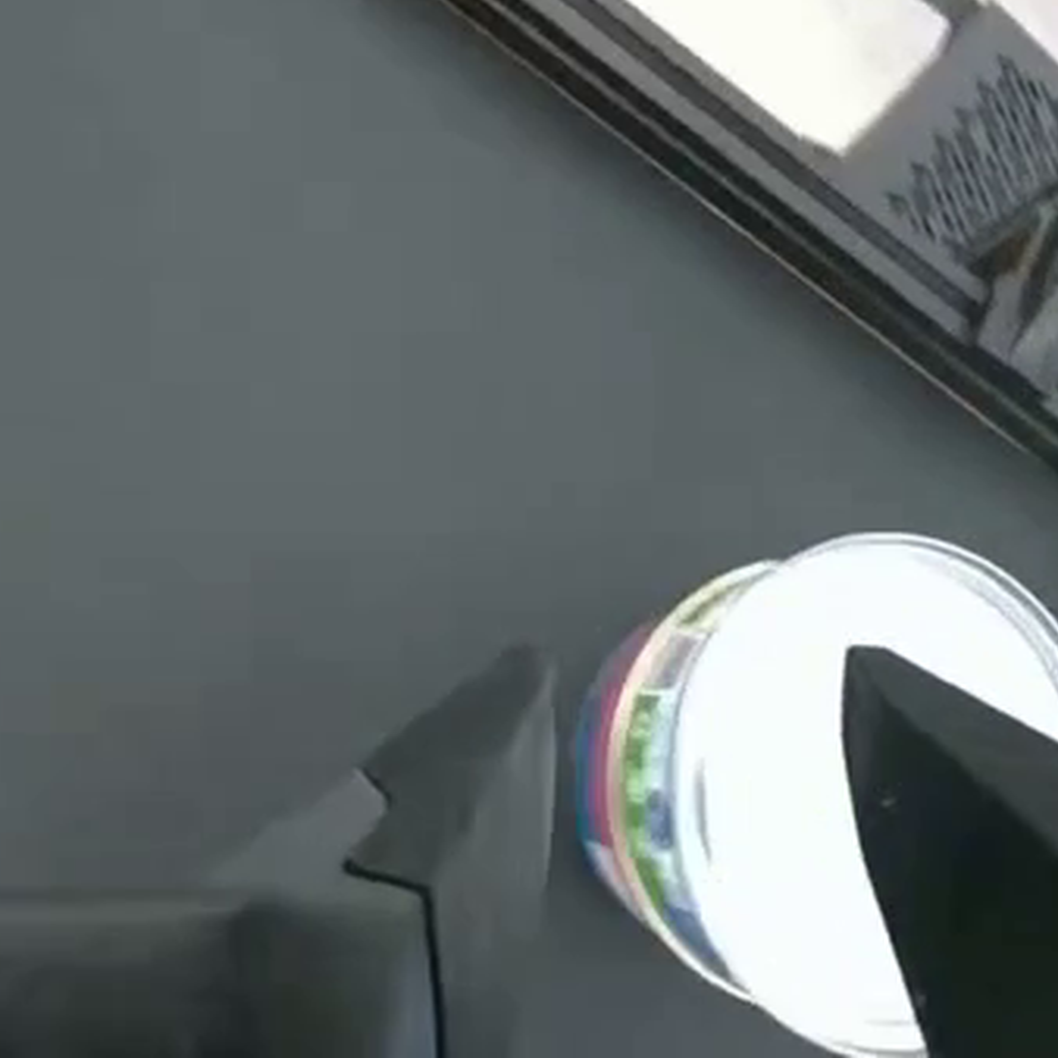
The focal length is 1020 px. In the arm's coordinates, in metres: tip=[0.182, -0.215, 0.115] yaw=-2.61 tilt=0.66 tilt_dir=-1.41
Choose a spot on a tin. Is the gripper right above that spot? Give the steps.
Tin: at (777, 777)
Spot straight below the gripper: (503, 715)
Gap right in the picture ≈ 0.032 m
Gap up in the picture ≈ -0.012 m
Picture right, in the arm's axes = (cos(yaw), sin(yaw)) = (cos(-2.61), sin(-2.61)) = (-0.862, -0.507)
Picture up, in the arm's axes = (-sin(yaw), cos(yaw)) = (0.507, -0.862)
Move = gap right × picture right + gap up × picture up = 0.032 × (-0.862, -0.507) + (-0.012) × (0.507, -0.862) = (-0.034, -0.006) m
Target = tip + move = (0.182, -0.215) + (-0.034, -0.006) = (0.148, -0.221) m
Length of the move = √((-0.034)² + (-0.006)²) = 0.035 m
Lined up (within 0.02 m)? 0.035 ≥ 0.02, so no
